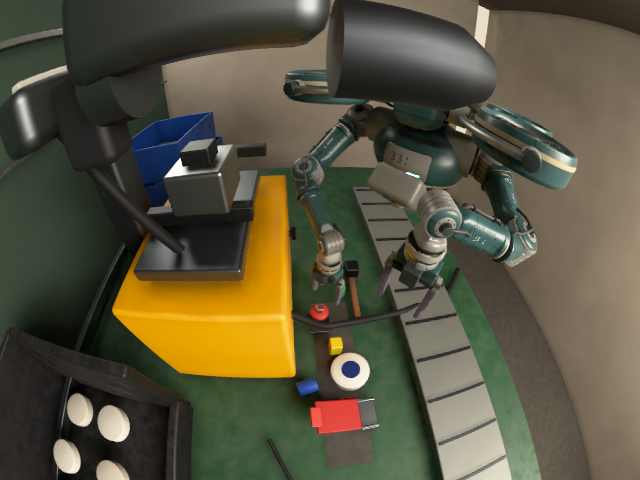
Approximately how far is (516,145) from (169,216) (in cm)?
65.1

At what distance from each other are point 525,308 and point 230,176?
7.868 feet

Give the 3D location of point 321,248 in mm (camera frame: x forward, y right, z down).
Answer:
(623, 4, 21)

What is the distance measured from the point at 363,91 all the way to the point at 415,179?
40.4 centimetres

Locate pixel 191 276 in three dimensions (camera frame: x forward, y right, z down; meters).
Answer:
(0.381, -0.219, 0.062)

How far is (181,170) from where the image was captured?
389mm

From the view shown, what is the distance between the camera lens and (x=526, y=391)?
107.2cm

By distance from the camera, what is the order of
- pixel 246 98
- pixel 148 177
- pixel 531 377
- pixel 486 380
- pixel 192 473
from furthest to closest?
pixel 246 98, pixel 531 377, pixel 148 177, pixel 486 380, pixel 192 473

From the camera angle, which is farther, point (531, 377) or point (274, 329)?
point (531, 377)

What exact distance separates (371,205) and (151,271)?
101.7 centimetres

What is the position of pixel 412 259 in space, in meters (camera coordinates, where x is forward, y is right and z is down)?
(0.377, 0.148, 0.031)

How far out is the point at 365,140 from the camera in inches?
89.30

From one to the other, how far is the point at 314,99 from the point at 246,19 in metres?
0.43

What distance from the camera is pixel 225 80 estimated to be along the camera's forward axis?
5.651 ft

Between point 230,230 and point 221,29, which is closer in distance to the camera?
point 221,29

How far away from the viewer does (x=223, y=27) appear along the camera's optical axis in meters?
0.12

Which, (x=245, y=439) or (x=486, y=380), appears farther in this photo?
(x=486, y=380)

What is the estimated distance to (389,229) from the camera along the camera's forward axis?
1061 mm

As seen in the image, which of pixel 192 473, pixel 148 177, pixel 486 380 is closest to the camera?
pixel 192 473

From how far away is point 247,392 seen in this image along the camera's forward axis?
1.898ft

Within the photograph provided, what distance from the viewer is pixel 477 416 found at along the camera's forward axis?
476 mm

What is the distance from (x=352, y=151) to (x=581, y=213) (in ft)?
7.00

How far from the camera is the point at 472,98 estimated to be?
0.20m
